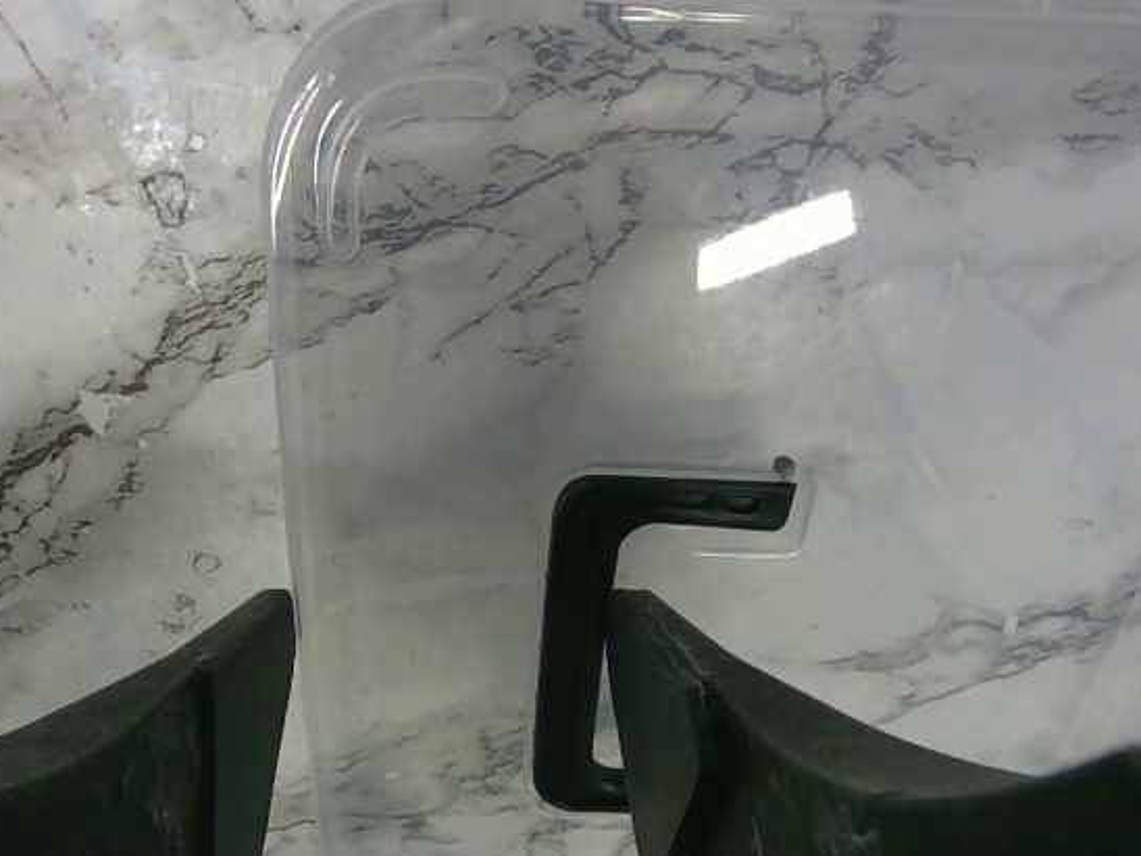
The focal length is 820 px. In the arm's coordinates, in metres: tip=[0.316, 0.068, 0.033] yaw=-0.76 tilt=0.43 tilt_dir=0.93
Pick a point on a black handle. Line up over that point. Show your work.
Black handle: at (598, 509)
Going straight down, the gripper lands at: (459, 551)
Offset right in the image ≈ 0.027 m
Offset up in the image ≈ 0.011 m
Image right, in the arm's axes = (cos(yaw), sin(yaw)) = (cos(-0.76), sin(-0.76)) = (0.725, -0.689)
Image up, in the arm's axes = (-sin(yaw), cos(yaw)) = (0.689, 0.725)
Move = offset right × image right + offset up × image up = 0.027 × (0.725, -0.689) + 0.011 × (0.689, 0.725) = (0.027, -0.011) m
Goal = tip + move = (0.316, 0.068) + (0.027, -0.011) = (0.343, 0.057) m
Distance to move = √(0.027² + (-0.011)²) = 0.029 m
Already lined up (within 0.02 m)? 0.029 ≥ 0.02, so no
